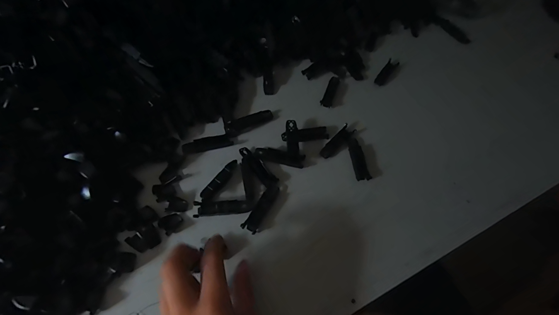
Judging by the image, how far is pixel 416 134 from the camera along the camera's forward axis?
0.441 metres

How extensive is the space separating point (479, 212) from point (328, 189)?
19.0 cm

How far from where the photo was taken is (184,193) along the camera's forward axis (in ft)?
1.148

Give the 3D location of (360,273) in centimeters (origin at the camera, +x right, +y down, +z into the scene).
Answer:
(8.7, 12.4, 31.2)

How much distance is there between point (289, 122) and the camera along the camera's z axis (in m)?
0.397

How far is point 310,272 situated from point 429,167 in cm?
22.3

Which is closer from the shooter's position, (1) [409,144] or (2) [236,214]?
(2) [236,214]

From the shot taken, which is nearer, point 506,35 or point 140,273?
point 140,273

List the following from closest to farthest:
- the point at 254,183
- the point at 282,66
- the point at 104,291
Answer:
the point at 104,291 → the point at 254,183 → the point at 282,66

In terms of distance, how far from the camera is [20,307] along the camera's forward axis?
0.254 m

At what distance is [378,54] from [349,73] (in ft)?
0.247

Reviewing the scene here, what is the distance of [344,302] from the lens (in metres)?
0.302

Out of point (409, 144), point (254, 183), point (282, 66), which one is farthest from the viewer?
point (282, 66)

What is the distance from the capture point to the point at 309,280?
312 mm

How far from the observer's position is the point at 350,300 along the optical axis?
0.302m

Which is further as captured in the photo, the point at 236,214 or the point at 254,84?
the point at 254,84

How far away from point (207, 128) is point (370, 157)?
0.224 metres

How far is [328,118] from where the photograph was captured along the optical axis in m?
0.427

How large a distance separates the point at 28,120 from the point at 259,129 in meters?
0.256

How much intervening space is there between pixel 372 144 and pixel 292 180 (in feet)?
0.423

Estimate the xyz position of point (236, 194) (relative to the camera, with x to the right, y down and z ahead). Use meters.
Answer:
(-0.051, 0.045, 0.351)

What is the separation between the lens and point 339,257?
32.0 centimetres

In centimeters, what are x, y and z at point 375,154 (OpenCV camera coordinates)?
(13.1, -0.3, 39.7)
